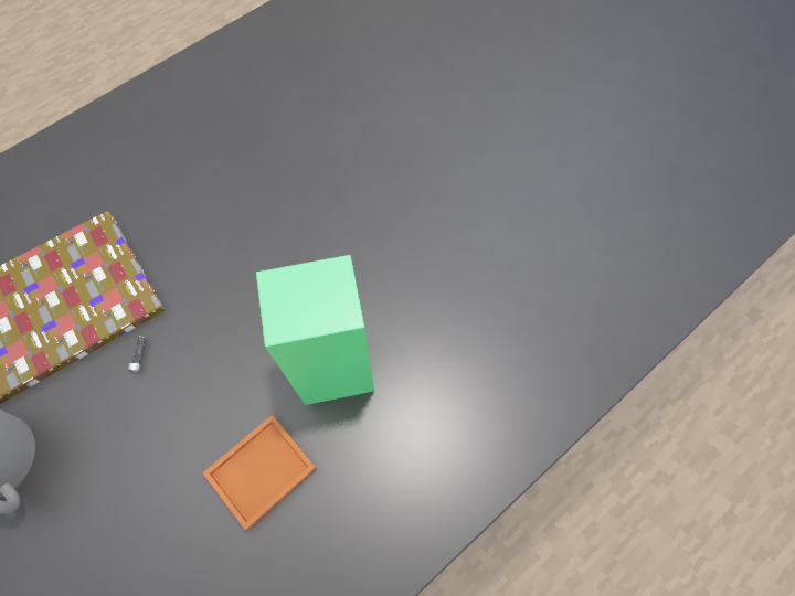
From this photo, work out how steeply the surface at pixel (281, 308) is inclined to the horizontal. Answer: 0°
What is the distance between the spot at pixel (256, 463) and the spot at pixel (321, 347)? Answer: 0.202 m
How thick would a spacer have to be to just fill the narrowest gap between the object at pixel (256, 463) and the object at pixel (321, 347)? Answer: 0.032 m
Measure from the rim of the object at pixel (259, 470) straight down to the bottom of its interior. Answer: 0.008 m
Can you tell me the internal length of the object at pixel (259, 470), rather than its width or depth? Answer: 0.077 m
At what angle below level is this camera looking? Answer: 67°
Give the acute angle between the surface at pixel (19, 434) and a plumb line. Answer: 4°
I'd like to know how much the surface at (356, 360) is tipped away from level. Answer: 90°
